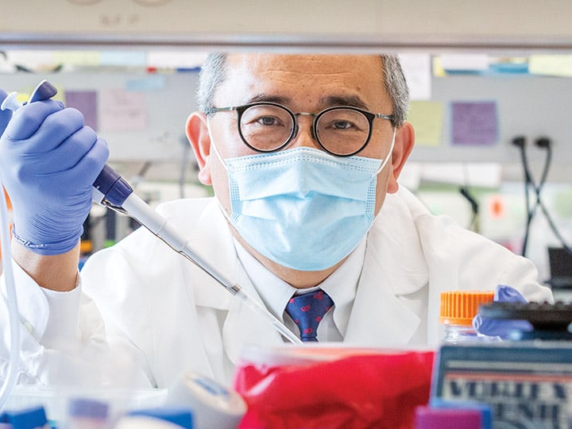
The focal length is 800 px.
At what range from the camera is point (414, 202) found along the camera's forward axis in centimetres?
175

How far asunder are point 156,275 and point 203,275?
0.30 ft

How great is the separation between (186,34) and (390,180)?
0.93 m

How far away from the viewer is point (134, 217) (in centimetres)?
108

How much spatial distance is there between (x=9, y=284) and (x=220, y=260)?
0.62m

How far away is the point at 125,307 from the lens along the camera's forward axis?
140 centimetres

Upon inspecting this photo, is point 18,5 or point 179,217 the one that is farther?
point 179,217

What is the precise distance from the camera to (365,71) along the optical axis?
1394mm

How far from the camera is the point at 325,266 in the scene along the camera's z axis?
1405mm

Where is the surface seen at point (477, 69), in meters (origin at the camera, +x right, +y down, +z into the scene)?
(0.51, -0.39, 2.12)

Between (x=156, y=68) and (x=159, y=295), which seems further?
(x=156, y=68)

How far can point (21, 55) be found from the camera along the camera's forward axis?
6.96 ft

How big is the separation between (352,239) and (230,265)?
0.24m

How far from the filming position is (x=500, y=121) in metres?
2.10

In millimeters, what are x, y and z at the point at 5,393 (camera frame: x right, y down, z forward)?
(-306, 195, 873)

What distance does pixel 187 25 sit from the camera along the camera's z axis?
644mm

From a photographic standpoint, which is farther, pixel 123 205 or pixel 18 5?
pixel 123 205

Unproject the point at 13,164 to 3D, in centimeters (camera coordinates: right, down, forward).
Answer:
(-34, -6, 101)

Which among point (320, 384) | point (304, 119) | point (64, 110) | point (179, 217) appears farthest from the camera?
point (179, 217)

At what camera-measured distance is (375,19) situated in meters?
0.64

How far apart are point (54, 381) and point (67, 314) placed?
53cm

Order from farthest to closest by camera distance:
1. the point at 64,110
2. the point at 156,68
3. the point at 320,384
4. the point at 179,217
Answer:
1. the point at 156,68
2. the point at 179,217
3. the point at 64,110
4. the point at 320,384

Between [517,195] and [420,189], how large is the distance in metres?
0.71
